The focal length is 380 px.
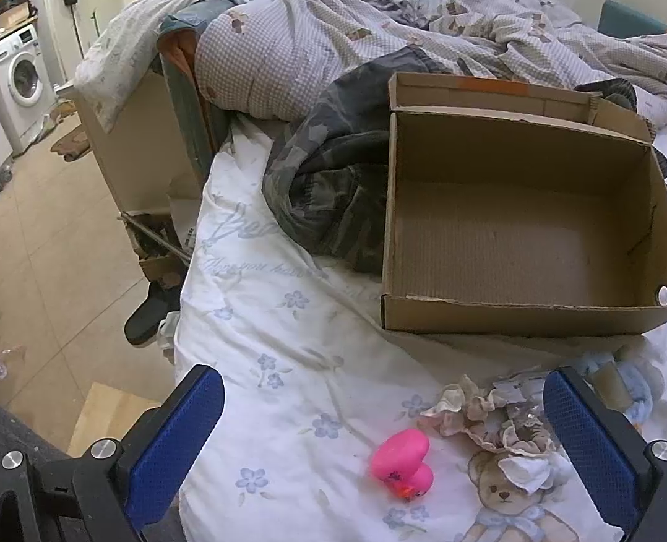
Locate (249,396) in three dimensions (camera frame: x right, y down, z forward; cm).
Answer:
(-7.2, 10.3, 29.9)

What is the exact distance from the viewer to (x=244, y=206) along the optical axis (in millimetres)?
460

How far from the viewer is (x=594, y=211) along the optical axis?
0.366 m

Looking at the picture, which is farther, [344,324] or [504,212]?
[504,212]

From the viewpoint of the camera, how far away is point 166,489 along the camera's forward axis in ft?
0.246

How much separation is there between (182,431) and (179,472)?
0.036 feet

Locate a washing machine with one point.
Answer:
(20, 79)

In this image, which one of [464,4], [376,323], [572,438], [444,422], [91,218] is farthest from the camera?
[91,218]

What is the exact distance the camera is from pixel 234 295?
1.218ft

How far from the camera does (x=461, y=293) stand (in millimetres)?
349

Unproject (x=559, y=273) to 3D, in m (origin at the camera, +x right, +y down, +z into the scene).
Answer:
(0.231, 0.005, 0.342)

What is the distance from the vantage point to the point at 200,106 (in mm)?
545

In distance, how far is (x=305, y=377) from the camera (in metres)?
0.309

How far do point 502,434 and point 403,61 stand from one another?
49.2 cm

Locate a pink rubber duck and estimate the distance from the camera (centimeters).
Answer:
[403,462], 22.4 centimeters

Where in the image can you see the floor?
(47, 236)

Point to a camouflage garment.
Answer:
(327,181)

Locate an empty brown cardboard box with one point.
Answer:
(530, 219)

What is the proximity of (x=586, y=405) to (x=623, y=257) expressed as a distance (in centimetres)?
37.3

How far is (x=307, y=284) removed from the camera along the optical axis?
0.373 m

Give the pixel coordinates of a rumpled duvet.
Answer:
[388,26]

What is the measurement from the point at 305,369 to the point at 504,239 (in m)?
0.239
